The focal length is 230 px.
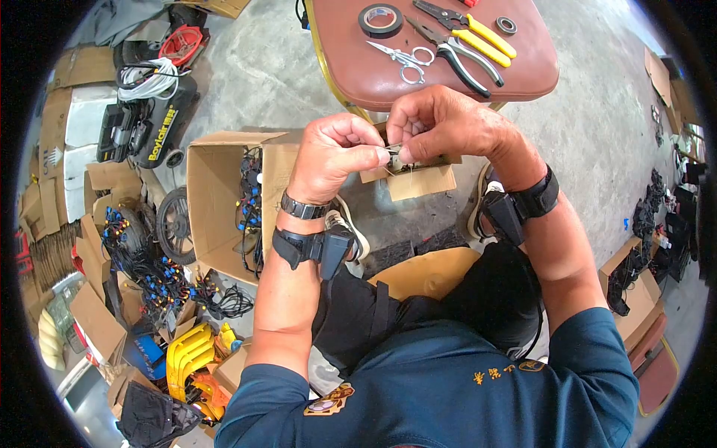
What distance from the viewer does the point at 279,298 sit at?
0.922 feet

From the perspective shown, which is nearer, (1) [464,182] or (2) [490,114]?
(2) [490,114]

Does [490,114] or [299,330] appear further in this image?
[299,330]

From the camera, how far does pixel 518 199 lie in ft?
0.705

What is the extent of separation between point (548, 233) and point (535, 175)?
0.070m

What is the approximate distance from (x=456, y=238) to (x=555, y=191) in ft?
1.561

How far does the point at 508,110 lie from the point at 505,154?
2.024 feet

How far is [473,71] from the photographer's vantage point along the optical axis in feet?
0.748

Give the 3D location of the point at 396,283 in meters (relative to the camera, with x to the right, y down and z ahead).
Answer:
(0.076, 0.132, 0.531)

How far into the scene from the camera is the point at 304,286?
0.949 feet

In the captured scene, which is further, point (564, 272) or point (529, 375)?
point (564, 272)

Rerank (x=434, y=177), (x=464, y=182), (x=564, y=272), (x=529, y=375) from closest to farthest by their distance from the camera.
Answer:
(x=529, y=375)
(x=564, y=272)
(x=434, y=177)
(x=464, y=182)

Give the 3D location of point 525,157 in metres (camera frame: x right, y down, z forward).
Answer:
(0.165, -0.072, 0.184)

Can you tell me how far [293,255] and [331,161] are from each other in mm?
115

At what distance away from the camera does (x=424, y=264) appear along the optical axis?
0.521 m

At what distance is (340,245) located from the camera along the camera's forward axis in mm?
271

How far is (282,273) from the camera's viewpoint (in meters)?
0.276

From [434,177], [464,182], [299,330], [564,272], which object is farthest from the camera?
[464,182]

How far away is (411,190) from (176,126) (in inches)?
43.57

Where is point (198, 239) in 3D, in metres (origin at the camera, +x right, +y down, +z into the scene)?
(-0.579, 0.041, 0.646)

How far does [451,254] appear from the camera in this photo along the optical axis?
504 millimetres

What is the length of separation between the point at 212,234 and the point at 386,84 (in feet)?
2.550

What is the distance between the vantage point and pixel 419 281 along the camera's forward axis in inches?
20.11
